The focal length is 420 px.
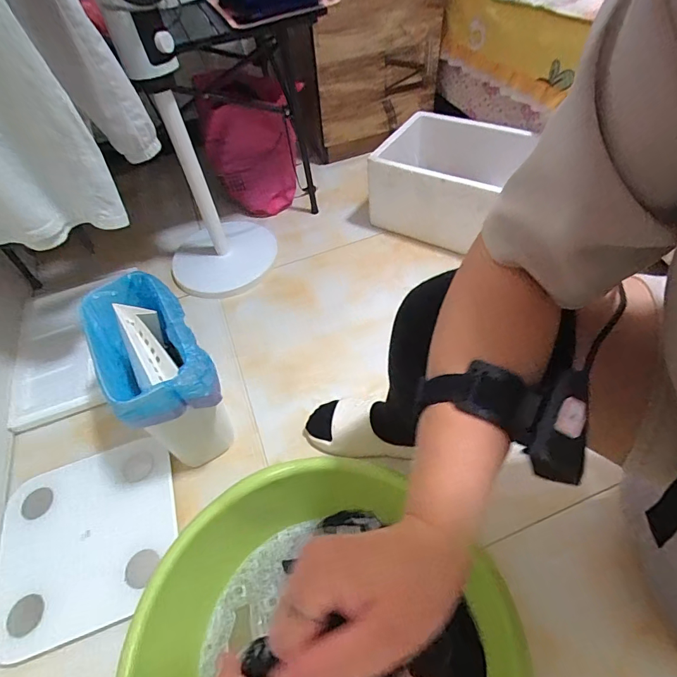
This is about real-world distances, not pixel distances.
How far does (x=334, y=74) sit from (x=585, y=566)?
126.5cm

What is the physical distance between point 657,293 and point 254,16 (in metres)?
0.853

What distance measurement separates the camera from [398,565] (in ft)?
0.729

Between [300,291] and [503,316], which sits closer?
[503,316]

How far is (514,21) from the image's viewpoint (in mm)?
1072

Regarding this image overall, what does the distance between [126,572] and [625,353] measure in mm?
757

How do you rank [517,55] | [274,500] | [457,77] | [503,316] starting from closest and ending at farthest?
[503,316]
[274,500]
[517,55]
[457,77]

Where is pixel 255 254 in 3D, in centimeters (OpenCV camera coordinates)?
(-23.0, -23.2, 115.3)

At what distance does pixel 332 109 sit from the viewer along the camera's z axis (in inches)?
49.25

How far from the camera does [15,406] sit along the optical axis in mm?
866

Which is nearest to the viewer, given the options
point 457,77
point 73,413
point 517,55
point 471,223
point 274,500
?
point 274,500

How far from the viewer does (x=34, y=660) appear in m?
0.614

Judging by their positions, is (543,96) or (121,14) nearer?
(121,14)

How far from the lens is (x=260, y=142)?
3.760 feet

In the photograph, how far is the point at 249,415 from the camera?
835mm

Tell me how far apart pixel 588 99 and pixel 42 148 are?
72.1 centimetres

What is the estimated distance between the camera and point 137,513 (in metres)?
0.720

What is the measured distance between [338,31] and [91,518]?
120.8 cm

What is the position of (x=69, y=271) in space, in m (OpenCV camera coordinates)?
(-0.772, -0.192, 1.199)

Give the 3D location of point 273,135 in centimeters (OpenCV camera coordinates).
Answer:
(-17.9, -55.3, 113.8)

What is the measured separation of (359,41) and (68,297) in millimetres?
1029

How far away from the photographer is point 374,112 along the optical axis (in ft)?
4.275

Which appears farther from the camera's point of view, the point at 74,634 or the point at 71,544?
the point at 71,544
